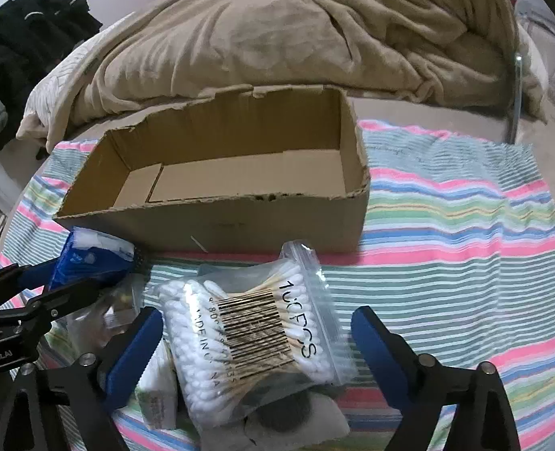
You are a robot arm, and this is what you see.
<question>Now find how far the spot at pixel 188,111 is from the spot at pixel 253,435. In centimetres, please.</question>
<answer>Best guess: 25.7 cm.</answer>
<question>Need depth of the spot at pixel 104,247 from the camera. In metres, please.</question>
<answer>About 0.138 m.</answer>
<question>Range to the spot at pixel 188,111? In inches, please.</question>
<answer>About 8.2 in from the camera.</answer>
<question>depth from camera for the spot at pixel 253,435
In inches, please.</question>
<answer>3.8 in.</answer>
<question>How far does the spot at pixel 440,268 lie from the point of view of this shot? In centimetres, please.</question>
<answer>Estimated at 14.3 cm.</answer>
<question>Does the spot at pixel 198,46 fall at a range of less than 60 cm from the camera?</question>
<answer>yep</answer>
